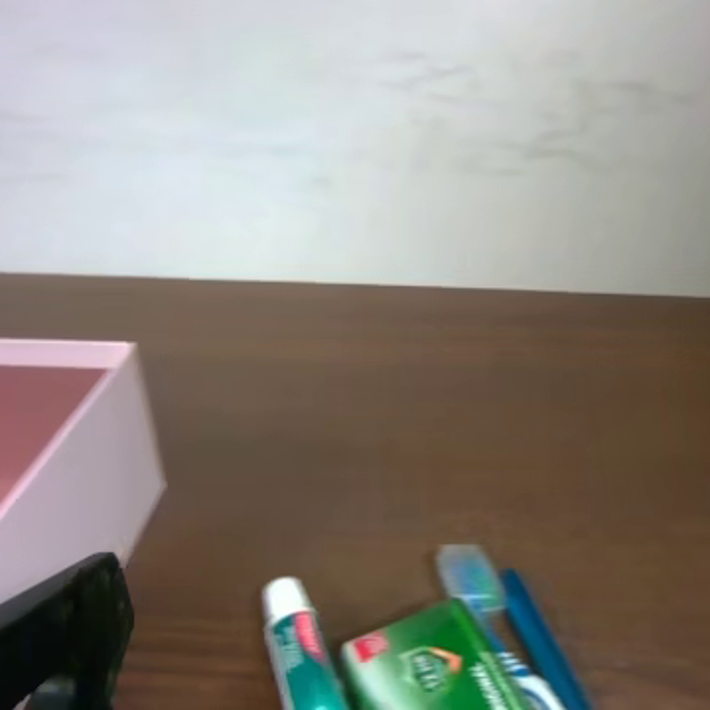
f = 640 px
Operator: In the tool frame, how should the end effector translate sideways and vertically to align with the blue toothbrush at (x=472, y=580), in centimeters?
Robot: 1.6 centimeters to the right, then 14.9 centimeters down
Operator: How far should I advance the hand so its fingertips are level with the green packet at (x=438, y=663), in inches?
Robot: About 3.9 inches
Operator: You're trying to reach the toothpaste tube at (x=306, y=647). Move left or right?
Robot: Left
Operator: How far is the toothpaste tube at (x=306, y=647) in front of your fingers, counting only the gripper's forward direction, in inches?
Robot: About 4.3 inches
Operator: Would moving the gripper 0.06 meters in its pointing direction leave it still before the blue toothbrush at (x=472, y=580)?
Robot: Yes
